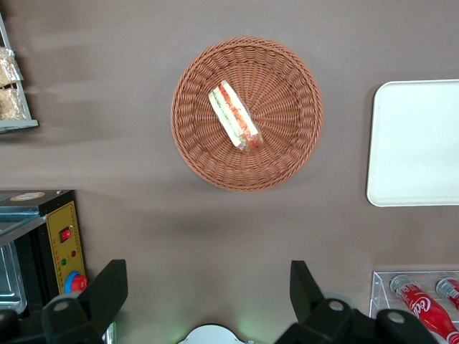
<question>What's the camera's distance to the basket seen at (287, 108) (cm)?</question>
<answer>I'd say 56.7cm.</answer>
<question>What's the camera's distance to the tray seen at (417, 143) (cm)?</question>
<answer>I'd say 58.7cm.</answer>
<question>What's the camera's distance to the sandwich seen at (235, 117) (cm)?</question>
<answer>I'd say 49.0cm.</answer>
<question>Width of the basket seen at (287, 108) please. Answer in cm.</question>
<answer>28.9cm</answer>
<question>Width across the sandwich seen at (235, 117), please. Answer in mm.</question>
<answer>Somewhere near 52mm.</answer>
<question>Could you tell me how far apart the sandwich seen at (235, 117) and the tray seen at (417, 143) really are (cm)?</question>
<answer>I'd say 40.1cm.</answer>
